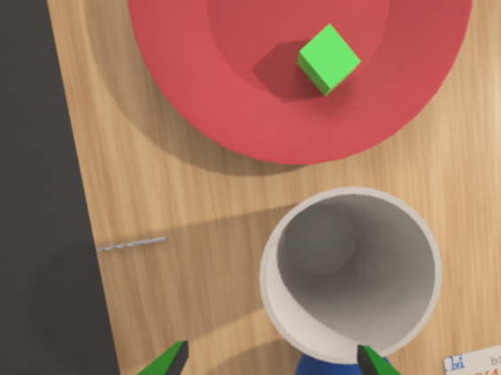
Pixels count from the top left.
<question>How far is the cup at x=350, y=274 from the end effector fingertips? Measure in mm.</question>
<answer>Close to 103 mm.</answer>
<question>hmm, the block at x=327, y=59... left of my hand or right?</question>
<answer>It's right for the block at x=327, y=59.</answer>
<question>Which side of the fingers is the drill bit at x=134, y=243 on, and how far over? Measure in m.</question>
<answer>Roughly 0.098 m to the left for the drill bit at x=134, y=243.</answer>
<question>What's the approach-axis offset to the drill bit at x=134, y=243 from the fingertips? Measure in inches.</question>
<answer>Approx. 4.1 in.</answer>
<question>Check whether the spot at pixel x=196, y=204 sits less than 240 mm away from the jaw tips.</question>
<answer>yes</answer>
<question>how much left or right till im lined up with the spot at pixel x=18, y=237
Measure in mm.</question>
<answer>183 mm to the left to line up with the spot at pixel x=18, y=237.</answer>
